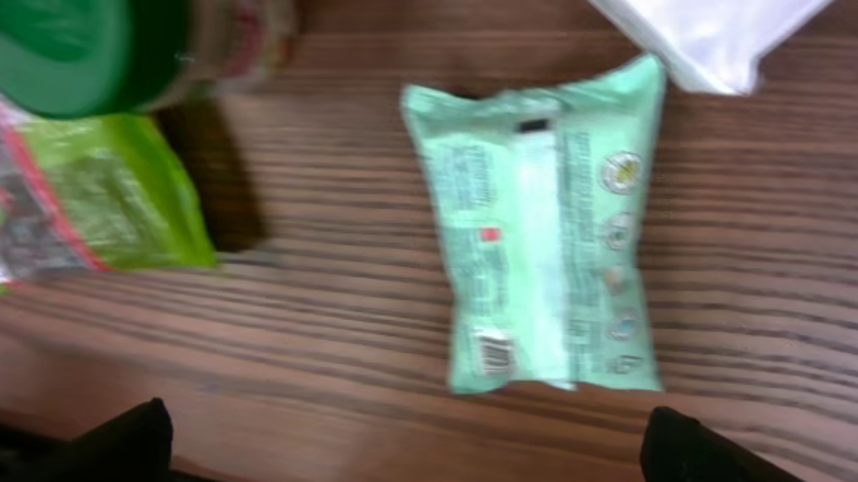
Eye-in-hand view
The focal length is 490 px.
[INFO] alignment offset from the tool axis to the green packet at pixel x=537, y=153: Right 4.0 centimeters / up 3.4 centimeters.
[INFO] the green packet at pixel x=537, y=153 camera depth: 15.3 centimeters.
